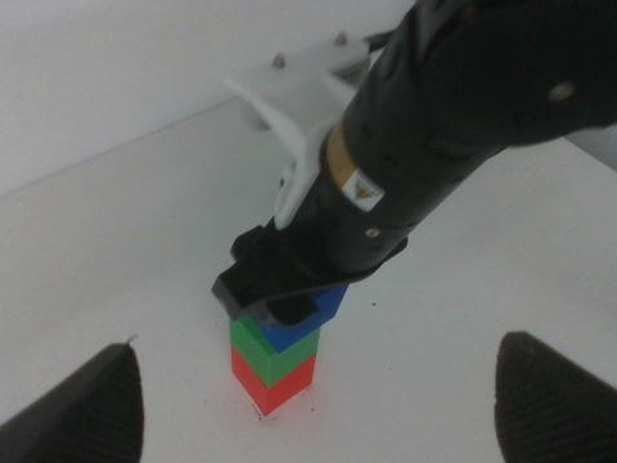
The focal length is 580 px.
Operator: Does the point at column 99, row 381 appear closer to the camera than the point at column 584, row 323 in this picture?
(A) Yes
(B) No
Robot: A
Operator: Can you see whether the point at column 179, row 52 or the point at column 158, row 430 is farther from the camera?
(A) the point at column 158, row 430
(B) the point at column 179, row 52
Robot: B
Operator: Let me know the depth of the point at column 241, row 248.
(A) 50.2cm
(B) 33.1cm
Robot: B
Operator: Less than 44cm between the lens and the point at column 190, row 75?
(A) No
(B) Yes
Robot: A
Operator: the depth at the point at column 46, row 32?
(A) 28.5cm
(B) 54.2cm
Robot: B
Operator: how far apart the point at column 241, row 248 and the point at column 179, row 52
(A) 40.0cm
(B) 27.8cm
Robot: A
